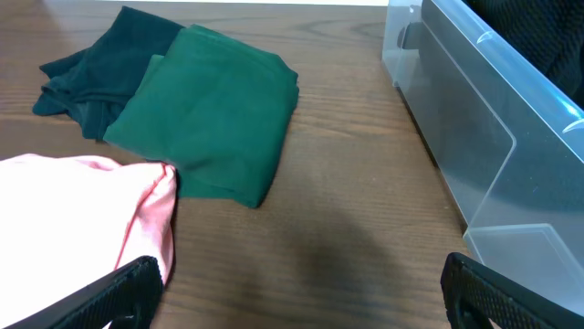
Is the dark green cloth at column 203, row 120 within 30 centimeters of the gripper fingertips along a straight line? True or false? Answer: True
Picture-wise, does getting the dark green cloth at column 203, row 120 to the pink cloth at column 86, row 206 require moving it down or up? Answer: Down
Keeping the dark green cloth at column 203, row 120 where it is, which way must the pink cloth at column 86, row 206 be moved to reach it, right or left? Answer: Right
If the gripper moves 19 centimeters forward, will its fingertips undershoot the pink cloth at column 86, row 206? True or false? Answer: False
